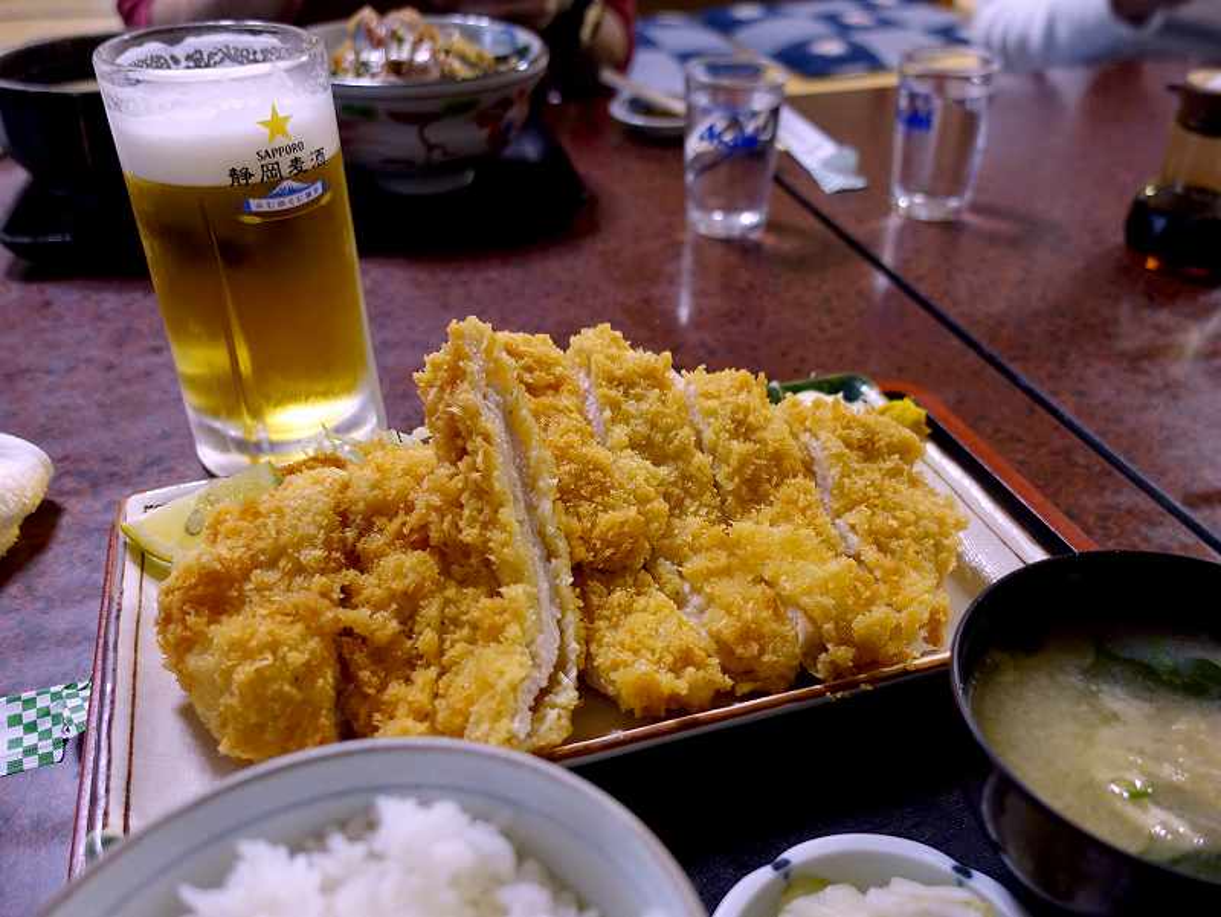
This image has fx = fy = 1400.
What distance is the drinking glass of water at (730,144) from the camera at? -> 721 mm
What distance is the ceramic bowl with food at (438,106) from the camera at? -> 686 mm
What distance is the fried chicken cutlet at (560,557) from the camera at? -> 452 mm
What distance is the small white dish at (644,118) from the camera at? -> 865 mm
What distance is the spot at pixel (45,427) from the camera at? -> 577 mm
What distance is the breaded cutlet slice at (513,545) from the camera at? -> 440 mm
